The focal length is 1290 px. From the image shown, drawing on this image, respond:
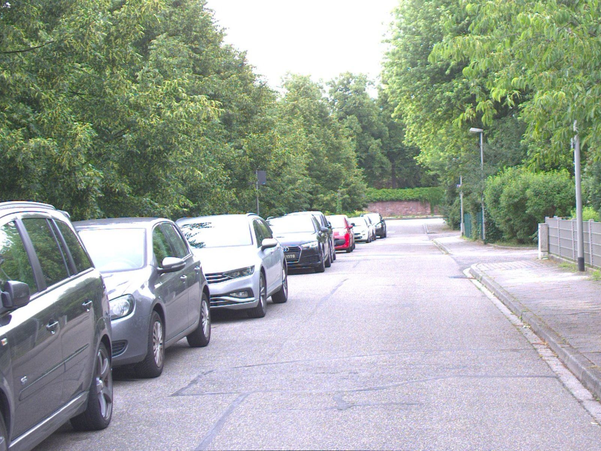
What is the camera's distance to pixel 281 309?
19.1 metres

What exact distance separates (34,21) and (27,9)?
0.51 m

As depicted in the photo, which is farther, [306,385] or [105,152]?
[105,152]

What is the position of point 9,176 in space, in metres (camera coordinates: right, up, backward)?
(-4.28, 0.71, -18.87)

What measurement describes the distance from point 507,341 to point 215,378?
3.96 m

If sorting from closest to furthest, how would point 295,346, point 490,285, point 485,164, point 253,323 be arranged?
point 295,346 < point 253,323 < point 490,285 < point 485,164

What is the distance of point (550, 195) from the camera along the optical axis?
4184 cm

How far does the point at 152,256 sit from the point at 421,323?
4.96 metres

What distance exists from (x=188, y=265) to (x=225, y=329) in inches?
159

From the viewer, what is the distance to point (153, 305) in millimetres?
11468

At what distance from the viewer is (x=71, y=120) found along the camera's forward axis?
18734mm

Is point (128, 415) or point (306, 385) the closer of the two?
point (128, 415)

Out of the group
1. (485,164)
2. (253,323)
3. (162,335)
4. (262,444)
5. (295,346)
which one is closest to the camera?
(262,444)

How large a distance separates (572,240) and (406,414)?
20.4 metres

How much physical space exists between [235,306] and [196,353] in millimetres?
3556

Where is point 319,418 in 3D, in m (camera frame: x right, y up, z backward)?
(0.13, -1.37, -9.24)

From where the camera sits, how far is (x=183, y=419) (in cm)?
928

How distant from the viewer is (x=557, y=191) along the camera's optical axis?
4160cm

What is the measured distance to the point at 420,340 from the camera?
14213 millimetres

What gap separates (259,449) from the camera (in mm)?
8060

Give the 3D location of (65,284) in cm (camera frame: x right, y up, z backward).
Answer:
(-152, -38, -831)

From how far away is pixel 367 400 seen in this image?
33.1ft
